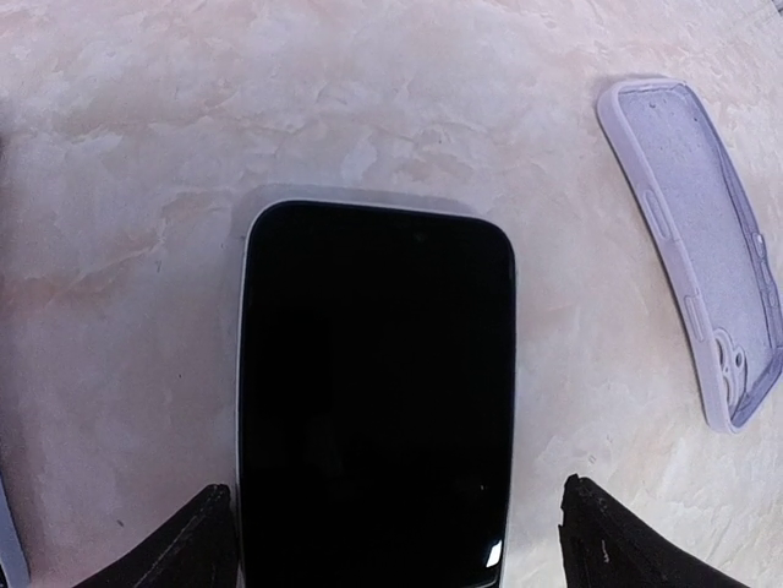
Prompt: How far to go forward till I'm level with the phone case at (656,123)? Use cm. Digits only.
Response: 11.0

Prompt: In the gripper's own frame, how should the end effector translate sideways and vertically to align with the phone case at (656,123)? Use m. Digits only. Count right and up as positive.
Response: 0.115, 0.086

